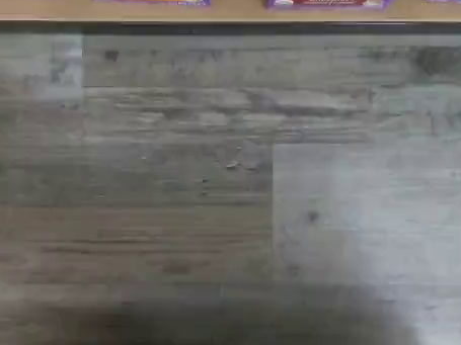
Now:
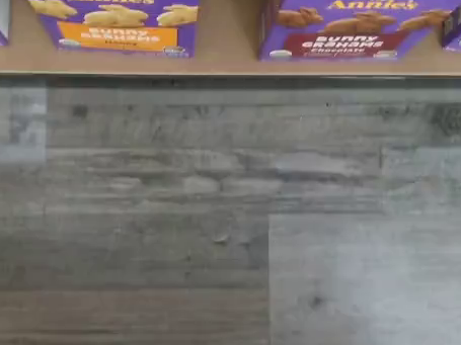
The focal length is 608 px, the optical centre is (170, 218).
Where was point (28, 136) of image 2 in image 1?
[67, 76]
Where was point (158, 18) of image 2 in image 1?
out of view
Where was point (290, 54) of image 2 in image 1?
[292, 2]
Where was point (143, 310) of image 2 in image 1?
[165, 224]
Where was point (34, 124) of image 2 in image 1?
[72, 67]
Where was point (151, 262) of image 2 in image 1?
[172, 184]
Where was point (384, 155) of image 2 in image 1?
[373, 92]
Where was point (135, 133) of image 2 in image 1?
[158, 73]
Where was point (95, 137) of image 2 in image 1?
[125, 77]
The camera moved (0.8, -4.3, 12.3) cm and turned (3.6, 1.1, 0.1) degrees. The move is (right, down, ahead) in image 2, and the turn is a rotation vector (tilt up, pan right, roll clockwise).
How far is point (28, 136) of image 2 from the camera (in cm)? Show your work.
Match in image 1: (67, 76)
Lens distortion: small
With the camera's turn undone = (67, 76) rotated by (-3.6, -1.1, -0.1) degrees = (56, 116)
Disparity in x = 56 - 28 = 28 px
Pixels from centre = 56 - 170 = -114 px
Depth = (focal length * move right - pixels from centre * move ahead) / disparity = (608 * 0.8 - (-114) * 12.3) / 28 = (486.4 - (-1402.2)) / 28 = 1888.6 / 28 = 67.5 cm
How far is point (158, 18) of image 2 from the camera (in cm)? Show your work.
Match in image 1: out of view, so can't triangulate
Depth by eye: about 51.1 cm
